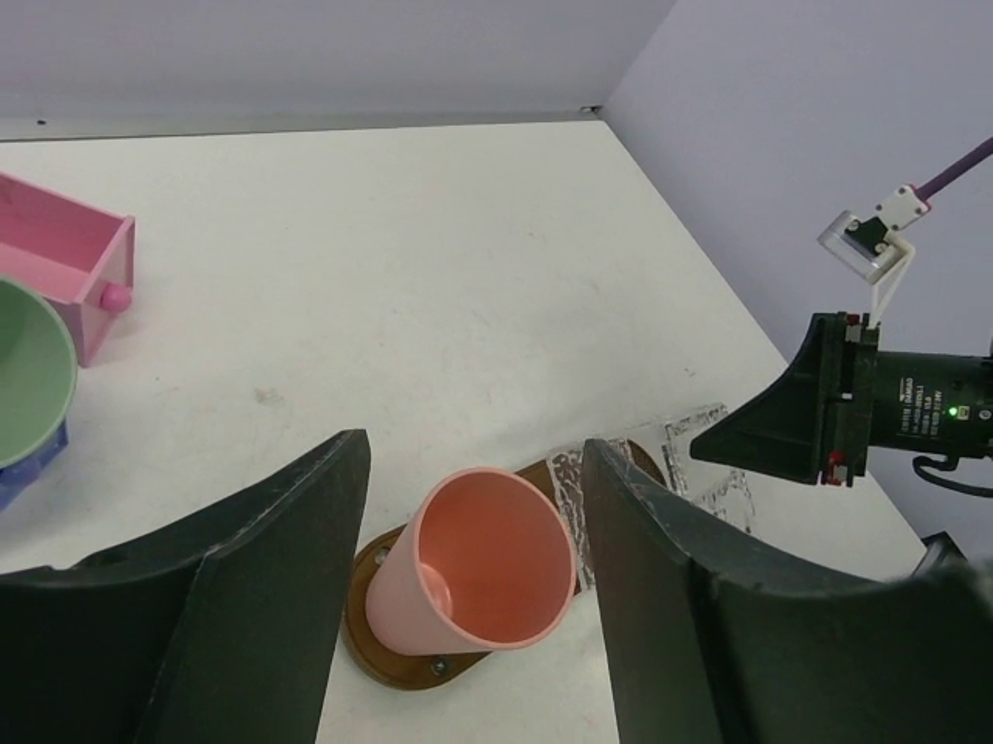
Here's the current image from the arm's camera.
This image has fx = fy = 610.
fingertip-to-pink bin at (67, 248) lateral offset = left by 11.3 inches
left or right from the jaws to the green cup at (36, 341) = left
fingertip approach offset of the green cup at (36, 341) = 4.4 inches
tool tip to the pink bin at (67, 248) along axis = 9.5 inches
